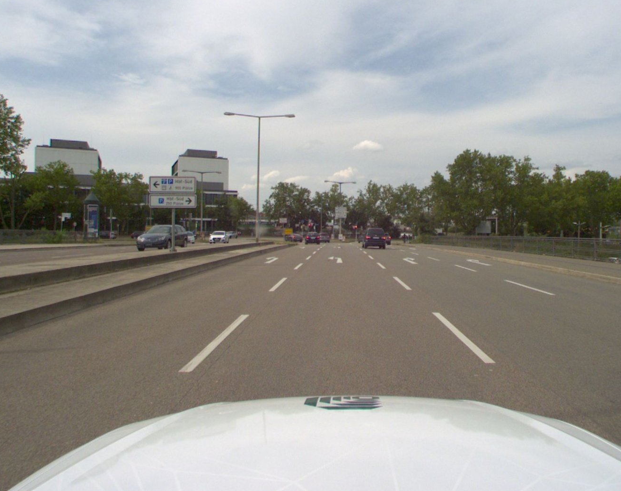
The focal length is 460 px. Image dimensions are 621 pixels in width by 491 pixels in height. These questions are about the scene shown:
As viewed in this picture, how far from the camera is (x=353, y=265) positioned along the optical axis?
1806 centimetres

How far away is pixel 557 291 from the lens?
11132mm

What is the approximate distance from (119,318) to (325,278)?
6.66m

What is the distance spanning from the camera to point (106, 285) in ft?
33.8

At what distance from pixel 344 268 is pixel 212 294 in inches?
276

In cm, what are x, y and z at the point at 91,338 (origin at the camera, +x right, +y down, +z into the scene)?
(-300, 125, 659)

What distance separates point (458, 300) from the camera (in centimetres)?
952

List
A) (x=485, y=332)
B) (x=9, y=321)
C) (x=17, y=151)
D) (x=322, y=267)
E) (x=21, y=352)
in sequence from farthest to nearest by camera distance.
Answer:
(x=17, y=151)
(x=322, y=267)
(x=9, y=321)
(x=485, y=332)
(x=21, y=352)

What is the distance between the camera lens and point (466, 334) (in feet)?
21.5

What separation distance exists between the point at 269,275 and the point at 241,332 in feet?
26.0

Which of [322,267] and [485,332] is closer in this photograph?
[485,332]

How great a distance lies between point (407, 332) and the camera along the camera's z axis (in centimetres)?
658

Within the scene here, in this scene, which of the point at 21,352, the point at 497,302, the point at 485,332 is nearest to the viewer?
the point at 21,352

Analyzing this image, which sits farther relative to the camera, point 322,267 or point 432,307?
point 322,267

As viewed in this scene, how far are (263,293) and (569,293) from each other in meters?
7.33

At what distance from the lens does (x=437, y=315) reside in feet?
25.6

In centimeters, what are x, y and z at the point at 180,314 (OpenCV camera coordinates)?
(-219, 116, 808)

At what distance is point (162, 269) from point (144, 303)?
4.58 m

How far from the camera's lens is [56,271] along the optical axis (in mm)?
10469

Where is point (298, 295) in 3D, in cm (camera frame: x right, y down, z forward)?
(-22, 107, 1013)

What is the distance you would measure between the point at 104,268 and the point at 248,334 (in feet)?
24.8

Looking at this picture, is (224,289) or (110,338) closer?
(110,338)

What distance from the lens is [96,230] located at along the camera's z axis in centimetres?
4962
